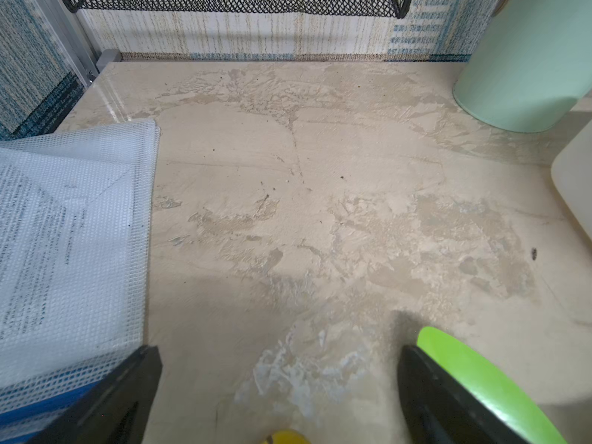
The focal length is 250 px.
larger camera distance pixel x=521, y=311 or pixel x=173, y=353: pixel x=521, y=311
pixel x=462, y=171 camera depth (cm): 22.5
range delta pixel x=358, y=110 minus pixel x=333, y=427 (cm): 13.9
pixel x=236, y=355 depth (from camera) (cm): 14.1
pixel x=533, y=89 depth (cm): 23.6
